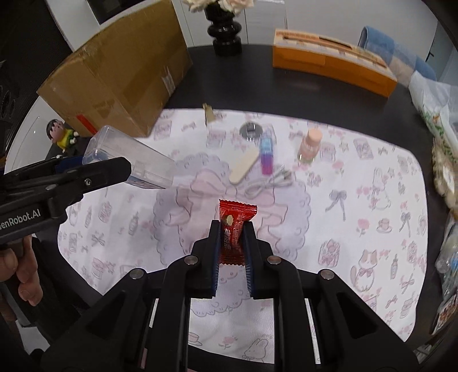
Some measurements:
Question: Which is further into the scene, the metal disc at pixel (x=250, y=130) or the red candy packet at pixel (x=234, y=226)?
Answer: The metal disc

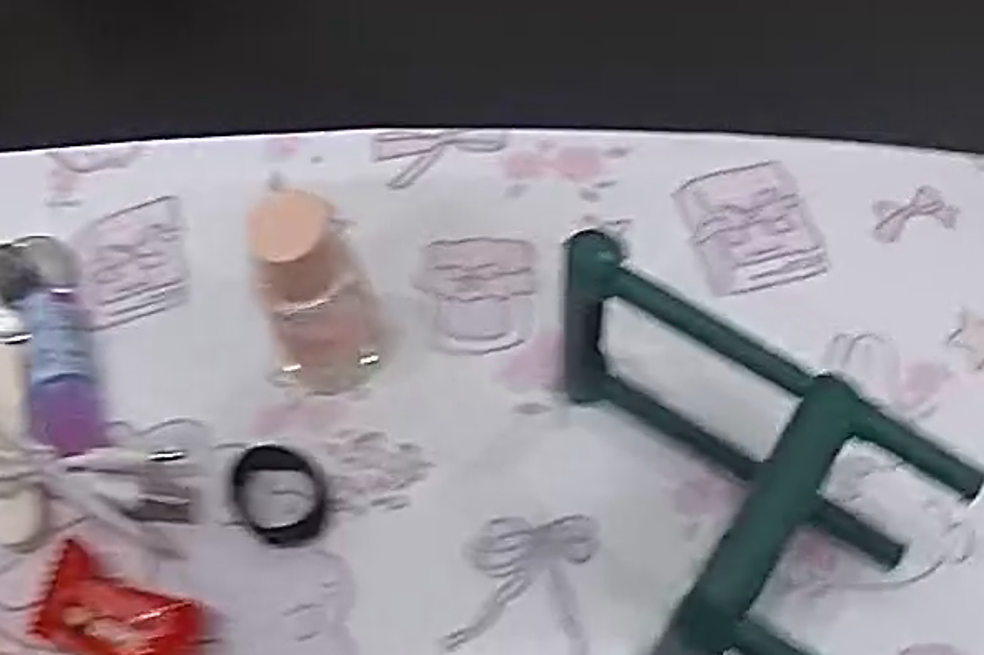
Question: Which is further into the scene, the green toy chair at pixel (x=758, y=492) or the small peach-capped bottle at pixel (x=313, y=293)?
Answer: The small peach-capped bottle

